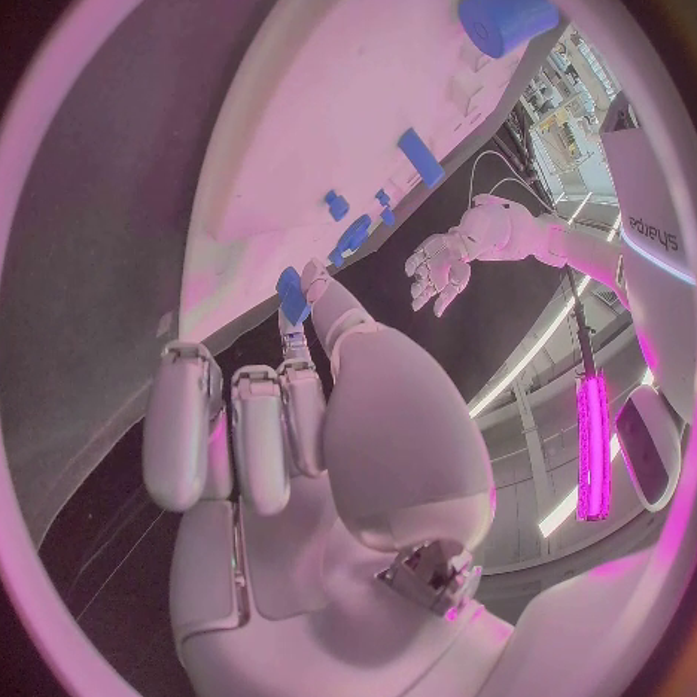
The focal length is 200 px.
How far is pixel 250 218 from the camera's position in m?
0.08

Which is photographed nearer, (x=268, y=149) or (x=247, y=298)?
(x=268, y=149)

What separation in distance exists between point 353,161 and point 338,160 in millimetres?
18

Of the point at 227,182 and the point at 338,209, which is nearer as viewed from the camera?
the point at 227,182

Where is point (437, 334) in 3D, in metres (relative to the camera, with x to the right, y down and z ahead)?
(0.527, -0.068, 1.126)

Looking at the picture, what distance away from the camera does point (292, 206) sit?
95 millimetres

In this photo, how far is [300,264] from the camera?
0.22 meters

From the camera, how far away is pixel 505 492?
6.042 feet

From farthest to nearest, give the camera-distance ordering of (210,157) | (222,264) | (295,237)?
(295,237), (222,264), (210,157)

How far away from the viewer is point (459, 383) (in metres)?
1.20

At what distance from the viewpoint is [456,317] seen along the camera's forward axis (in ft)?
3.60

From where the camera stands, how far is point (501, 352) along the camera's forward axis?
1.15m

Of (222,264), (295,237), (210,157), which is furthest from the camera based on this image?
(295,237)

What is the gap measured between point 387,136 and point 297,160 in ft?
0.23

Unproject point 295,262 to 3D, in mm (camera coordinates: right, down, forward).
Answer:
(-58, -76, 209)

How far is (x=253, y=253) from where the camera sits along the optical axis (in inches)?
4.99

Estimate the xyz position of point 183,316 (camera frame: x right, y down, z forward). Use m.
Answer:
(-0.110, -0.017, 0.106)

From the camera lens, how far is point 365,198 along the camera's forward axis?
209 millimetres

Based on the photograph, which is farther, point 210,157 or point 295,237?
point 295,237

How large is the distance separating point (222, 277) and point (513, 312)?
5.067 feet

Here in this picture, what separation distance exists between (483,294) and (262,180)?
4.375ft

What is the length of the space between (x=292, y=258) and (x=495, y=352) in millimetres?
1423

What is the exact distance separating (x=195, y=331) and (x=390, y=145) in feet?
0.61
